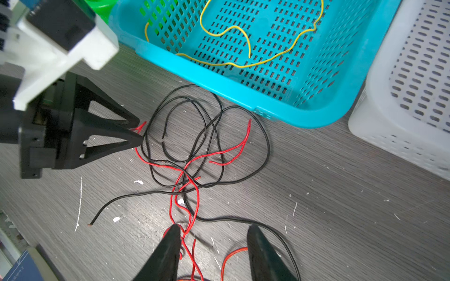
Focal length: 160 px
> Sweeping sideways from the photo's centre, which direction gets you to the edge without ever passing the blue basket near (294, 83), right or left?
left
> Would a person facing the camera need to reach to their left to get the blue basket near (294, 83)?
yes
